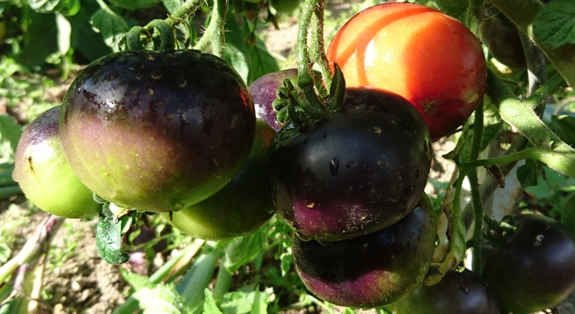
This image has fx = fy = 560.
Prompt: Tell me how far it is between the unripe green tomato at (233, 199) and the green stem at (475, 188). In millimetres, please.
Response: 104mm.

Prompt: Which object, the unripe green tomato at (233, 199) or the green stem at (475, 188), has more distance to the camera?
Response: The green stem.

